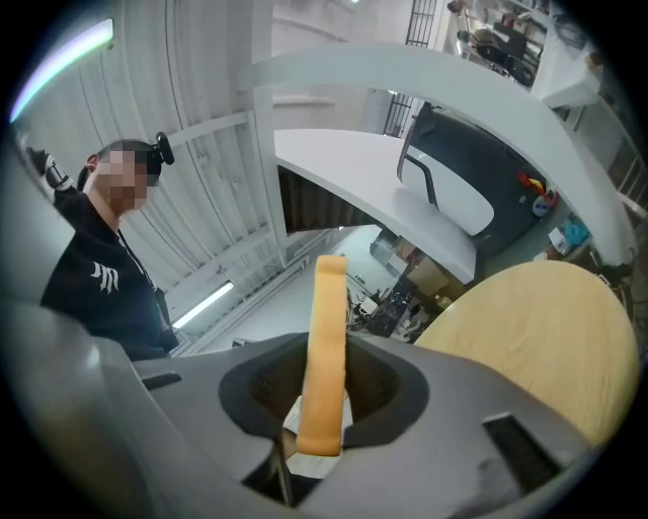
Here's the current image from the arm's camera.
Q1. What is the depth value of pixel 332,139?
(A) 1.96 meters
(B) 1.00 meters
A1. (A)

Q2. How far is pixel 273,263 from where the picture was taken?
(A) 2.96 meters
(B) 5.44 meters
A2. (A)

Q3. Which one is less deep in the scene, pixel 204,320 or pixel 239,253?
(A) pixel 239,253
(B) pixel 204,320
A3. (A)

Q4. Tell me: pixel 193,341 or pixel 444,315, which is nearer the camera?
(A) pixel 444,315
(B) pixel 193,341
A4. (A)

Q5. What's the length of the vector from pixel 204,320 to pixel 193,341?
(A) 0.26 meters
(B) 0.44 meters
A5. (B)

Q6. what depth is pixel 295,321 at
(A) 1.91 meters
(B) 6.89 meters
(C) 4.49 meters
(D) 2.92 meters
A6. (D)

